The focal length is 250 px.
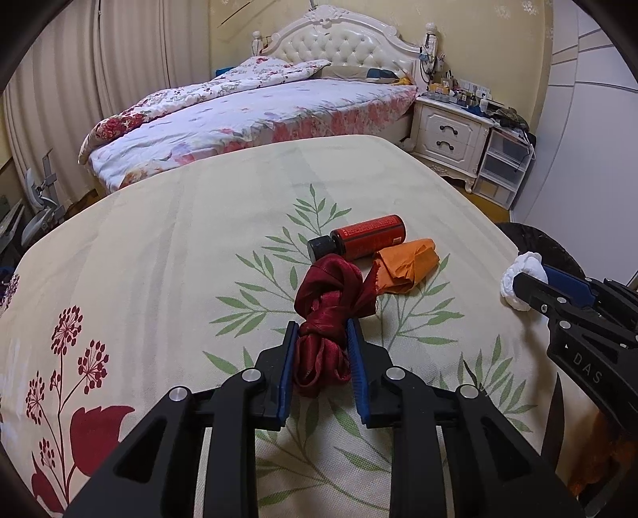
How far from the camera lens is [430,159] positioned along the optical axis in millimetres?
1456

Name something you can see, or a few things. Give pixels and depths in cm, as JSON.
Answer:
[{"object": "tabletop", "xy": [160, 259], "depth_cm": 17.8}, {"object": "dark red knotted ribbon", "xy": [331, 315], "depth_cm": 11.5}]

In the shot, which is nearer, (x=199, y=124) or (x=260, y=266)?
(x=260, y=266)

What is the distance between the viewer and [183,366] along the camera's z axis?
4.71 inches

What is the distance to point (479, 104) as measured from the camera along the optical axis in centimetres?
112.6

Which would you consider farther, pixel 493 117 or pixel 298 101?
pixel 493 117

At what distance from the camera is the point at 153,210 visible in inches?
8.97

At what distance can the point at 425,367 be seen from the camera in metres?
0.122

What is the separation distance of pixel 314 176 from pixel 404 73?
1846mm

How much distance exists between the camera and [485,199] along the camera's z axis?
4.620 ft

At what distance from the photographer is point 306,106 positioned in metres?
0.642

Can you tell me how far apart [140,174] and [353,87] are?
1.192 m

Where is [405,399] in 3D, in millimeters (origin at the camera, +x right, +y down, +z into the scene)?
(26, 41, 65)

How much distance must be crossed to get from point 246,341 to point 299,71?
183.2 cm

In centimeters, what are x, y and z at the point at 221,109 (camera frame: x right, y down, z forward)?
(-34.1, -53.7, 65.3)

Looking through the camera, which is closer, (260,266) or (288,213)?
(260,266)

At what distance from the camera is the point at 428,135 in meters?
1.351

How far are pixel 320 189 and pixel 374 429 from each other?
0.214 meters
